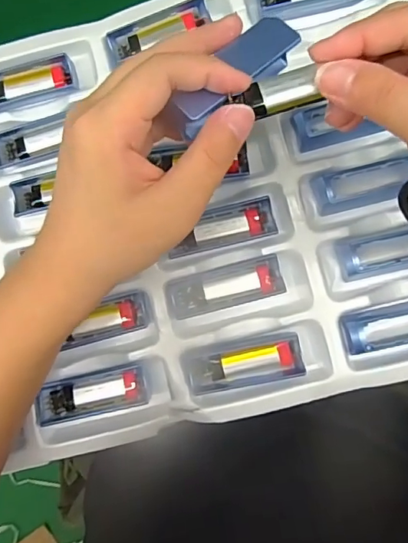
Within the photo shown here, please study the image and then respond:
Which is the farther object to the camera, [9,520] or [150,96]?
[9,520]

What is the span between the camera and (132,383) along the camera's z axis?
364 mm

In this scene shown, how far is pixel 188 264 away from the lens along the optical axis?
0.36m

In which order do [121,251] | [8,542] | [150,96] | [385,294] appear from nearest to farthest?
[150,96] → [121,251] → [385,294] → [8,542]

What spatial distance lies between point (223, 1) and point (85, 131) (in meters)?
0.20

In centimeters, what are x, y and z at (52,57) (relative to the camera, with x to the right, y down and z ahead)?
(-11.8, -16.6, 35.7)

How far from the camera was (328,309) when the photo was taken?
351 millimetres

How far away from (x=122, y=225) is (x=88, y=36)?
21.1 cm

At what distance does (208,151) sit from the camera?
227 millimetres

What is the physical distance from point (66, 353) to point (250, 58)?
0.24m

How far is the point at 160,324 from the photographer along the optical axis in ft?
1.18

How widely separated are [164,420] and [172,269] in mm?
106

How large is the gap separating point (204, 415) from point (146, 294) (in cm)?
9.2

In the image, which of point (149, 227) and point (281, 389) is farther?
point (281, 389)

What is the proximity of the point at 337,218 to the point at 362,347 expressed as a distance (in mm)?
90

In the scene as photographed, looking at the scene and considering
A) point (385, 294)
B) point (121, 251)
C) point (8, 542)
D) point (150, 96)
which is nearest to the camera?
point (150, 96)

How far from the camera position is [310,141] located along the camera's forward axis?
1.119 ft

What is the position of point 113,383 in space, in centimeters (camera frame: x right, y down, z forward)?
(-6.6, 7.8, 36.6)

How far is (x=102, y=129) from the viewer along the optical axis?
21.5 cm

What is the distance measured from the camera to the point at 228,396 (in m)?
0.36

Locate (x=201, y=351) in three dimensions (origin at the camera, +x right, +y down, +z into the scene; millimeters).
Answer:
(-3, 54, 358)

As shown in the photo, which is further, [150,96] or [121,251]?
[121,251]

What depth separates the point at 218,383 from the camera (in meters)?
0.36
